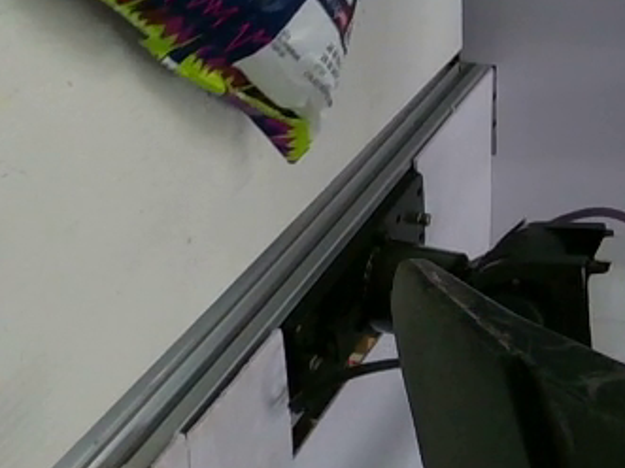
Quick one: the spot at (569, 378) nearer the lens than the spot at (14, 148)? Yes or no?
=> yes
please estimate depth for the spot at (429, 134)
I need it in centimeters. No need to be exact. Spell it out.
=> fifty-eight centimetres
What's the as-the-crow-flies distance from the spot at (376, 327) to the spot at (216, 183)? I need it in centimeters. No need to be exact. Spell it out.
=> twenty-one centimetres
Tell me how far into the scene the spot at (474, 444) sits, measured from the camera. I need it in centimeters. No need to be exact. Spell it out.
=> eleven centimetres
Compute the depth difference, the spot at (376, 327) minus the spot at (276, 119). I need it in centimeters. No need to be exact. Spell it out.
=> nineteen centimetres
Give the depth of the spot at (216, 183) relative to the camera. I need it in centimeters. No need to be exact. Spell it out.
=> thirty-four centimetres
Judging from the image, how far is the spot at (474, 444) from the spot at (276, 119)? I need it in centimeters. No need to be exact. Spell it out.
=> twenty-three centimetres
